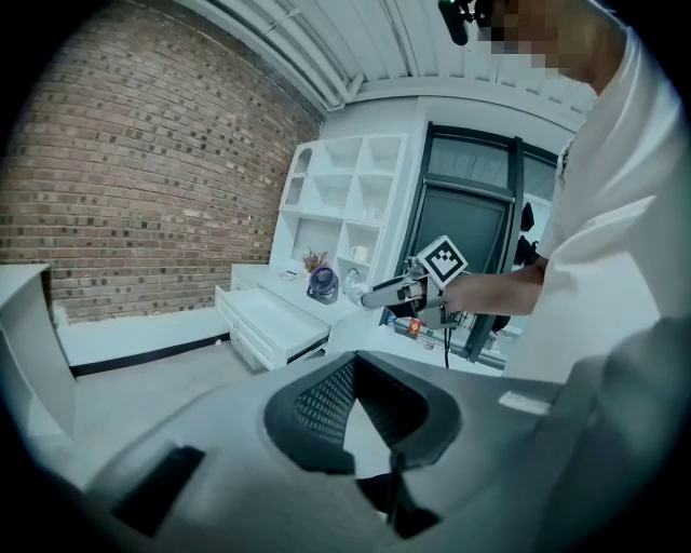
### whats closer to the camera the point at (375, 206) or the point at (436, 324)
the point at (436, 324)

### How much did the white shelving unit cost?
The photo can't tell me that.

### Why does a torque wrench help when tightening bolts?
It lets you tighten a bolt to a set torque, so it ends up neither too loose nor too tight.

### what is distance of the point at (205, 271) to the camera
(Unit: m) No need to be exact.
1.06 m

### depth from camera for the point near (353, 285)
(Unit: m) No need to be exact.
0.30 m

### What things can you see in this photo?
There is a brick wall, a white desk with an open drawer, white shelves, a dark-framed glass door, a small dark purple round object, a dried plant, and a person in a white shirt holding a gripper with a square black-and-white marker.

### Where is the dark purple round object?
It is on top of the white desk, next to the dried plant.

